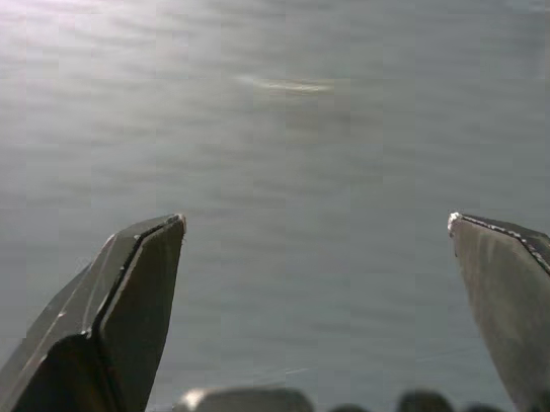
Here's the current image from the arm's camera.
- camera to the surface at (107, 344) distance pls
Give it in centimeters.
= 6.4
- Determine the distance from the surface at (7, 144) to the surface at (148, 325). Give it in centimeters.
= 18.2
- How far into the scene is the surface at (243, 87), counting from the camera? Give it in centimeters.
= 21.6
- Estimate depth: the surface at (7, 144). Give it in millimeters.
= 208
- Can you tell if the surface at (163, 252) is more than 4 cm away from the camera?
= yep
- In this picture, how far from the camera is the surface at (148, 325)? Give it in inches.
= 3.1
